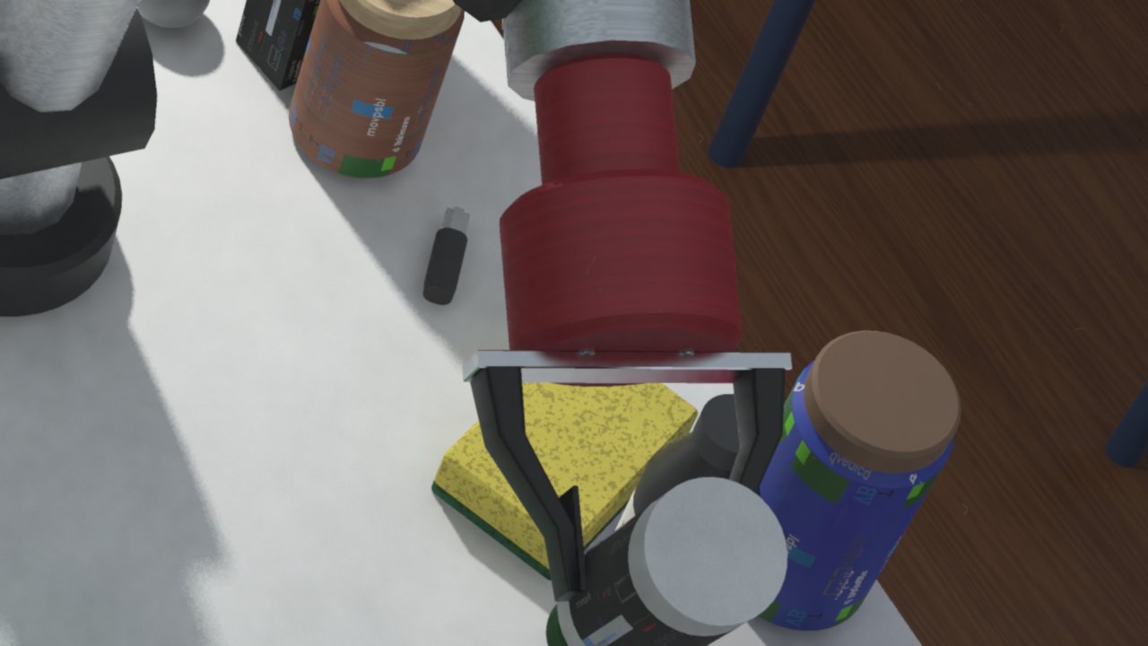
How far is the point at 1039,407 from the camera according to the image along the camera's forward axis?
8.298ft

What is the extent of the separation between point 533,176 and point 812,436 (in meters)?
0.277

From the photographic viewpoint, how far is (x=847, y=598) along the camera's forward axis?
4.961 feet

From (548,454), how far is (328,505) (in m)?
0.102

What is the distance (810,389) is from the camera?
144.0cm

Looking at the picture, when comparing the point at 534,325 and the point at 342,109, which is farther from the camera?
the point at 342,109

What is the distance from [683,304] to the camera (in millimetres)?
1063

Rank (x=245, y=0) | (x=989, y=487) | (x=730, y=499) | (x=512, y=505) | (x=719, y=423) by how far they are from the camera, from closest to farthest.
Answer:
(x=730, y=499), (x=719, y=423), (x=512, y=505), (x=245, y=0), (x=989, y=487)

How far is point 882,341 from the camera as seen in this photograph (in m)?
1.461

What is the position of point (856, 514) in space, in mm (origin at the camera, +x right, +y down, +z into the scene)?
(122, 83, 1453)

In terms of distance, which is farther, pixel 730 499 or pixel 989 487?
pixel 989 487

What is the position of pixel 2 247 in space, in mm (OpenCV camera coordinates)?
(-255, -34, 1504)

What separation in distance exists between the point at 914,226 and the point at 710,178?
0.540 feet

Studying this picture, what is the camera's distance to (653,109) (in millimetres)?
1099

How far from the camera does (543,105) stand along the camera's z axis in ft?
3.627

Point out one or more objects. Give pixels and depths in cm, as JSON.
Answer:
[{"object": "bottle", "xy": [678, 571], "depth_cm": 100.9}]

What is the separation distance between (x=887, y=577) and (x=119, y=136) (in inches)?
41.40

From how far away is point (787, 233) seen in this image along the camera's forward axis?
2.571 m
